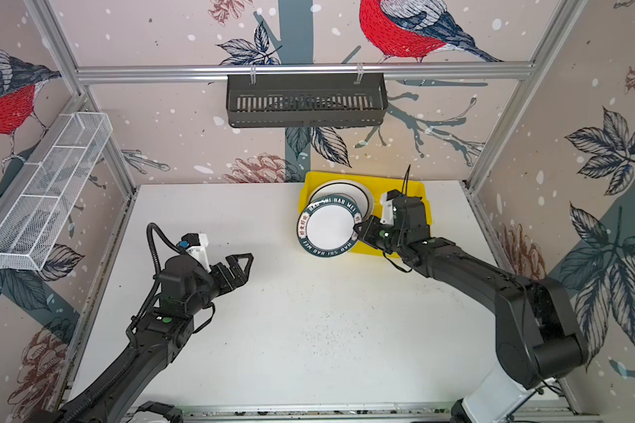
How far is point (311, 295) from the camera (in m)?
0.980
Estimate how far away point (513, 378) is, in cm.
50.1
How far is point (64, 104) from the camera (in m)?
0.953
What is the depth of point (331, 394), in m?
0.817
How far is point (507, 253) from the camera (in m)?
1.107
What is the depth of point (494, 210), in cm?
116.2
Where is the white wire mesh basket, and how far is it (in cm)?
(30, 228), 73.3 cm
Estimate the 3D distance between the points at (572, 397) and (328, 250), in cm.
66.3
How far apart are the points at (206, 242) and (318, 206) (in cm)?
36.1
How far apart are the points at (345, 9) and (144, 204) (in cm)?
86.1
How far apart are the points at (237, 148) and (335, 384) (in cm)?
75.2
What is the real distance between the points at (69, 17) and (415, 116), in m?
0.966
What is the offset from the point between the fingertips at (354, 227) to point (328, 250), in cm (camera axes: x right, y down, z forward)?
-7.0, 5.9, -0.7
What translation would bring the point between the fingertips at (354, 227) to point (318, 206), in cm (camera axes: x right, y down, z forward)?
-8.8, -5.6, 6.6
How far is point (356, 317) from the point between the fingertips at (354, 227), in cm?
23.4
